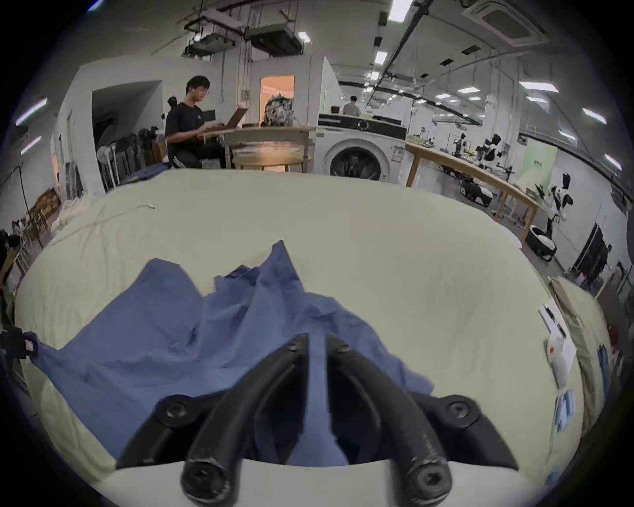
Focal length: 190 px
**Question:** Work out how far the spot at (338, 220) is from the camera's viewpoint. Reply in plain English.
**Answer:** 43.0 cm.

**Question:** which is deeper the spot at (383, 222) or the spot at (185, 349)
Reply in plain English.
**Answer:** The spot at (383, 222) is the more distant one.

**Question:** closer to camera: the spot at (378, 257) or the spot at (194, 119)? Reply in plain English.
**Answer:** That would be the spot at (378, 257).

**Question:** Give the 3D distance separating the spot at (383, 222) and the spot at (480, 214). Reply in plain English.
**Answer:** I get 62.5 cm.

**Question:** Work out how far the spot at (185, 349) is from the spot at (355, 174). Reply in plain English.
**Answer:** Estimated: 131.6 cm.

